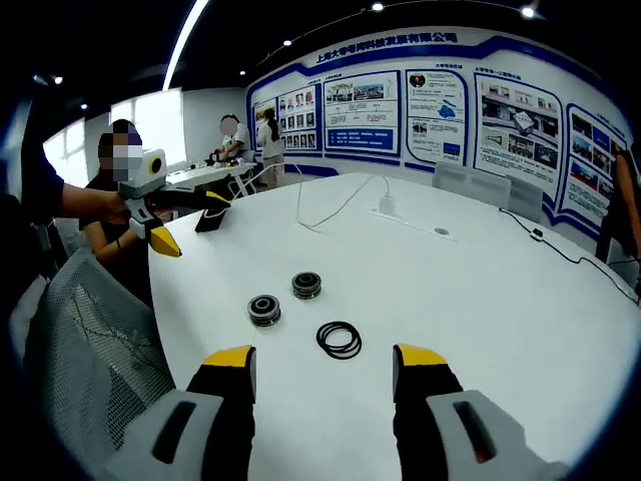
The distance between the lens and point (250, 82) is 127 inches.
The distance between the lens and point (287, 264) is 15 inches.
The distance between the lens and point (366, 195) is 30 inches.
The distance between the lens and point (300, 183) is 38 inches.
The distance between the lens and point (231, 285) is 12 inches.
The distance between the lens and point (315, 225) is 20 inches.
